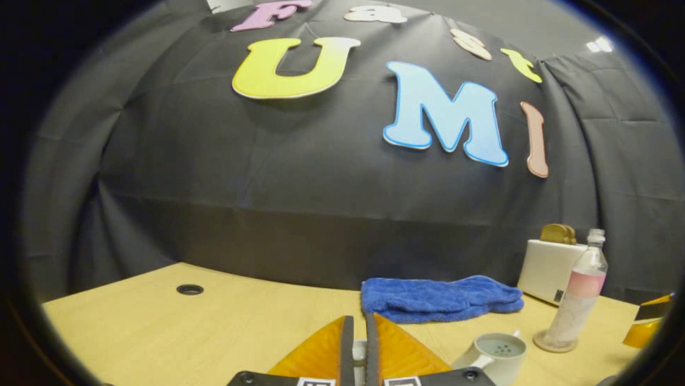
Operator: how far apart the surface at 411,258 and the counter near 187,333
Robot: I'd say 49.7 cm.
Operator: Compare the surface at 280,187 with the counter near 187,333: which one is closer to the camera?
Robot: The counter near 187,333 sits closer.
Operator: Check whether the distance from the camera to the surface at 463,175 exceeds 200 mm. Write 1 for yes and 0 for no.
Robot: 1
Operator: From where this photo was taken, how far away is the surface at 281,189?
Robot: Roughly 49.4 cm from the viewpoint.
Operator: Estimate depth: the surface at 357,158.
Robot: That's 51.3 cm.
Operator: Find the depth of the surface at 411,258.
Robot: Roughly 50.5 cm.
